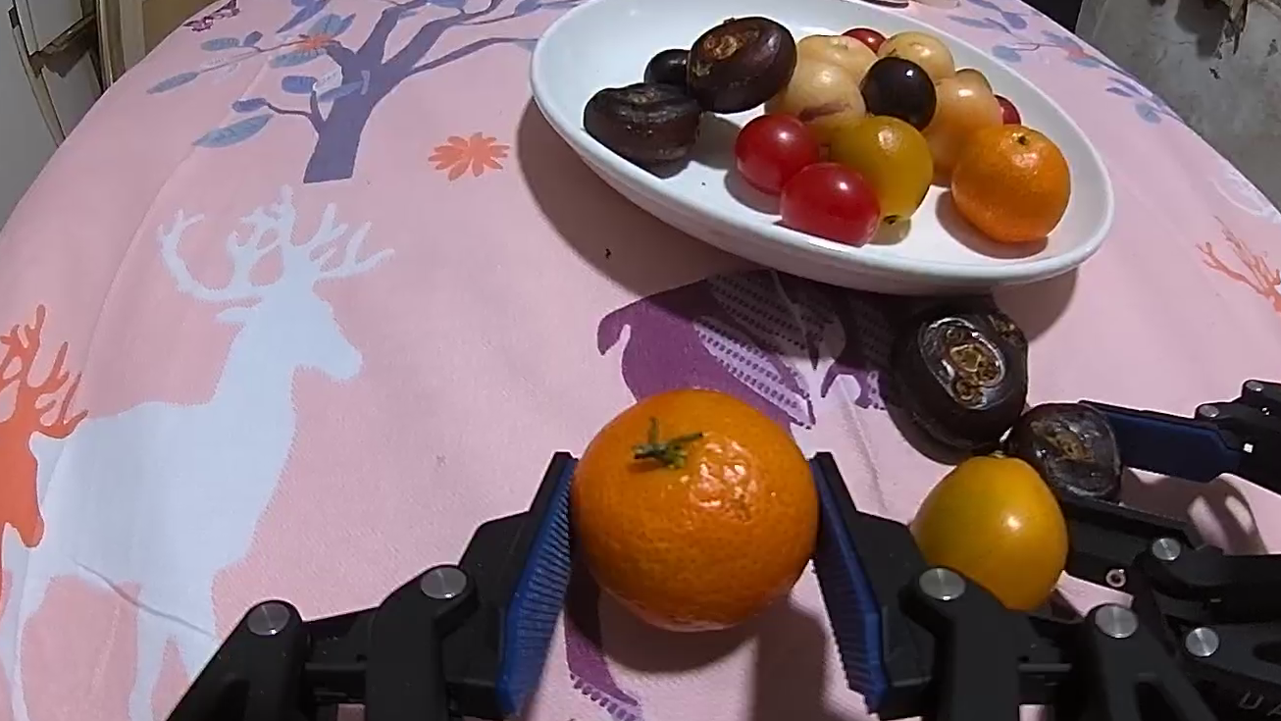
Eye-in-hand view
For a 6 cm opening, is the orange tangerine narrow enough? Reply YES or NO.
YES.
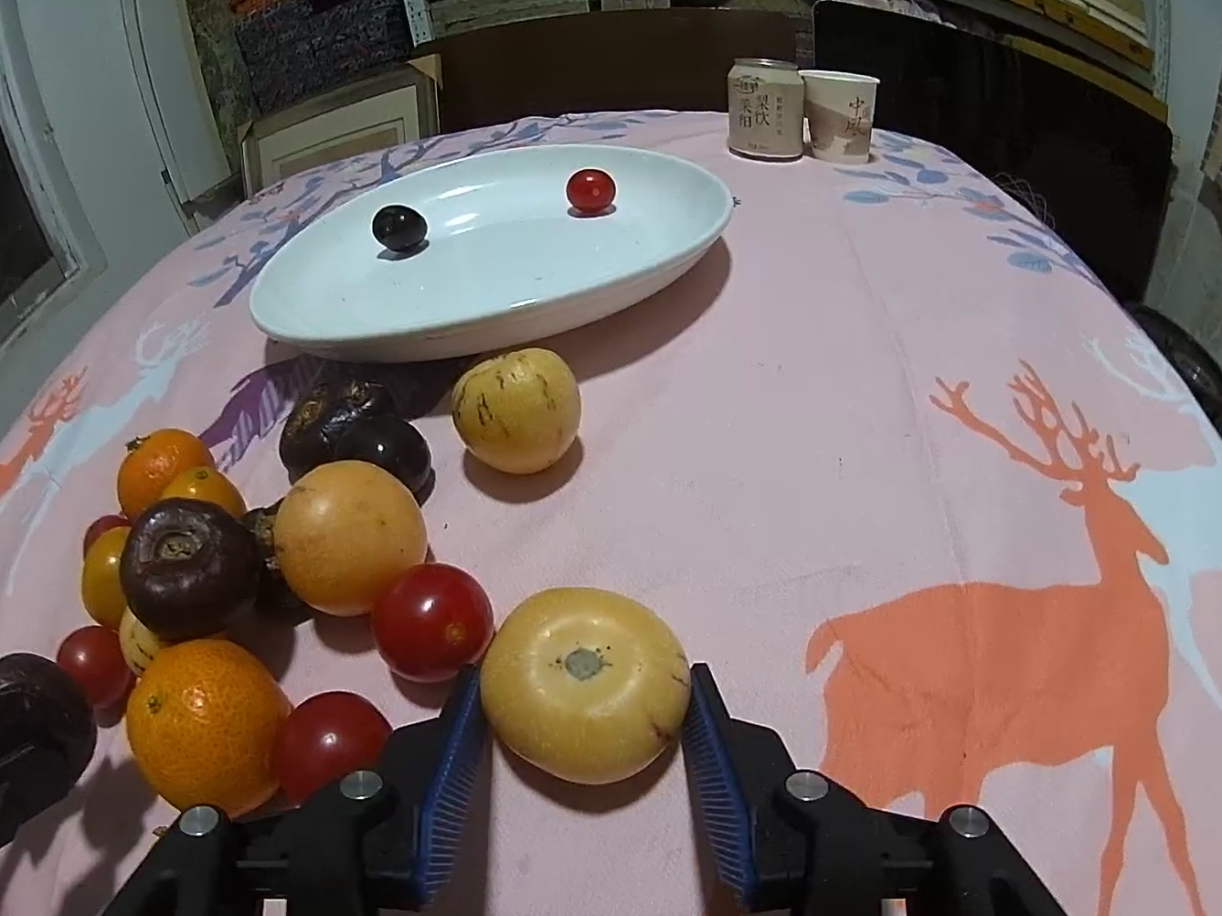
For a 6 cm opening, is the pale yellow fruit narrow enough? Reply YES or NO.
YES.
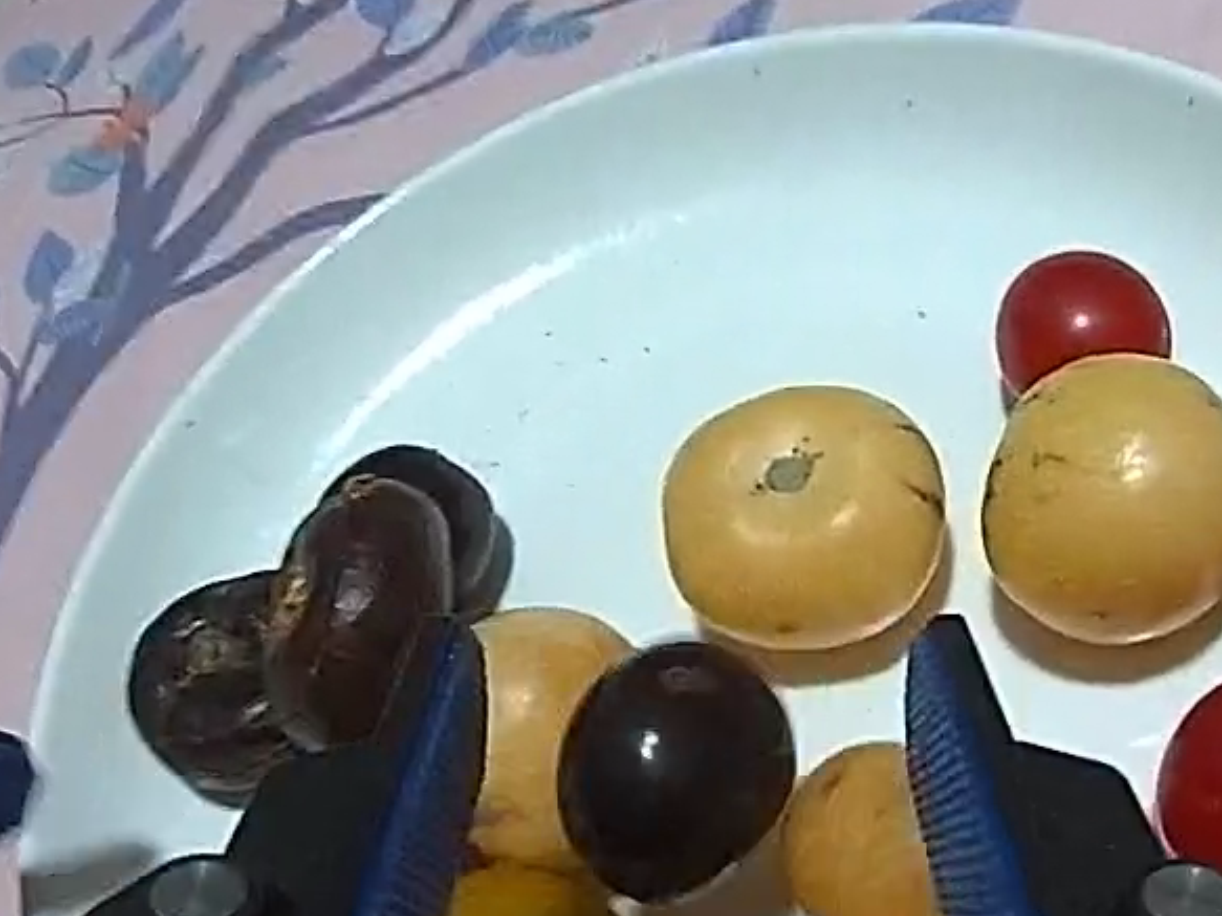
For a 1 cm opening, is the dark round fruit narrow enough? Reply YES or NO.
NO.
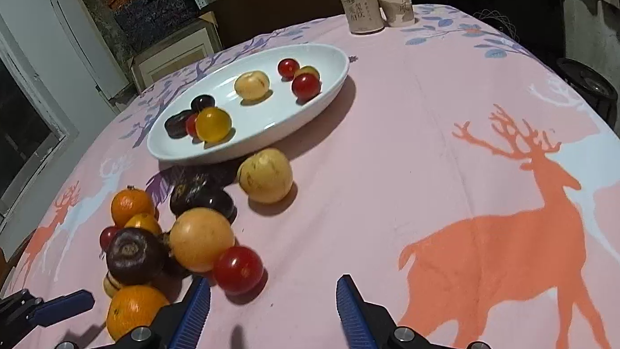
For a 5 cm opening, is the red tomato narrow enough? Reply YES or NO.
YES.
